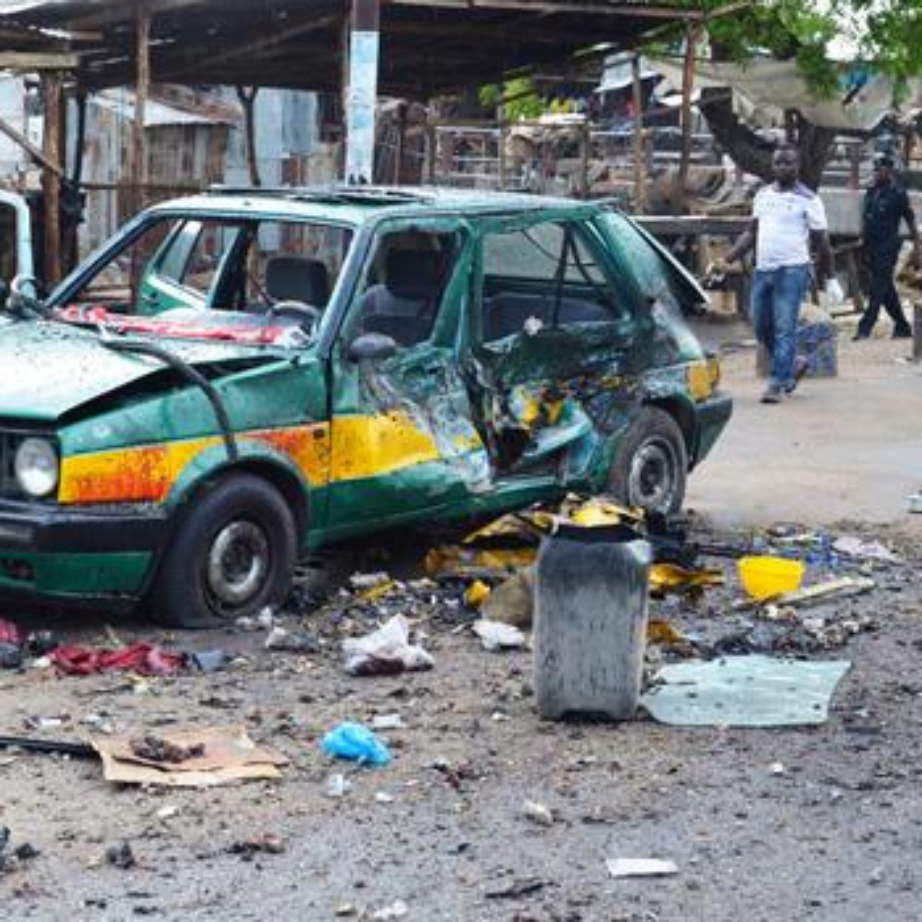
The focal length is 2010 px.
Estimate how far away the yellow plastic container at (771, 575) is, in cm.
794.5
